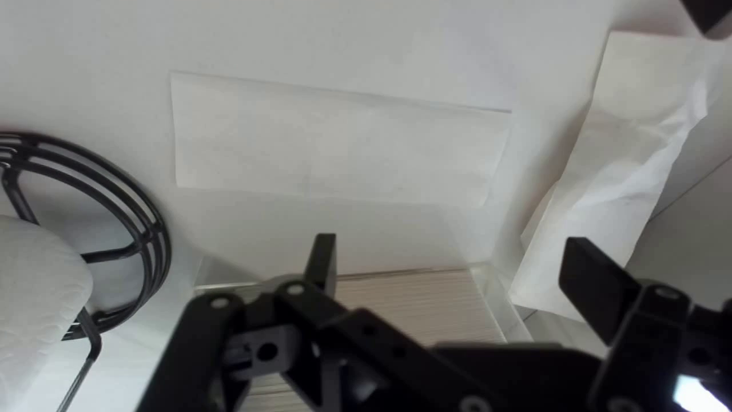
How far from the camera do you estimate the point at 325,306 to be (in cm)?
10.7

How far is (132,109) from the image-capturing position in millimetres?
274

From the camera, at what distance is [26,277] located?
0.238 m

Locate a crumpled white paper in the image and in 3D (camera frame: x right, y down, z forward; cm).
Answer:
(623,154), at (18.3, -3.8, 30.1)

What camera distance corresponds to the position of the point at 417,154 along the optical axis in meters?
0.319

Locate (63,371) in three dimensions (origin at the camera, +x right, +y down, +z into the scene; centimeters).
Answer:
(-27.6, 14.8, 38.1)

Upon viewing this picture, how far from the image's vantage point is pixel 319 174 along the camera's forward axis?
1.043 feet

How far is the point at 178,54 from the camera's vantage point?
258 mm

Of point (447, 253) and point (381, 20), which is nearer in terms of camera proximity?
point (381, 20)

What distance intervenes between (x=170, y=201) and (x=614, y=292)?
0.293m

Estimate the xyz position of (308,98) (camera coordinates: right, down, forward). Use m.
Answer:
(-0.041, -0.075, 0.285)

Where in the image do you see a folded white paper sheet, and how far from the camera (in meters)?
(337,143), 0.306 meters

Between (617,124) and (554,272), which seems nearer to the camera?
(617,124)

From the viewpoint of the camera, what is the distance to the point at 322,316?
102mm

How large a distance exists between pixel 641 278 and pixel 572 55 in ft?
0.641

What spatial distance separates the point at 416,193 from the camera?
33.8cm

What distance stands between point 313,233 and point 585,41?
0.244 meters

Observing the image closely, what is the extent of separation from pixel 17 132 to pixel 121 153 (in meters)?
0.061

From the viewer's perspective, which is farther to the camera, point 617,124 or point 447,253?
point 447,253
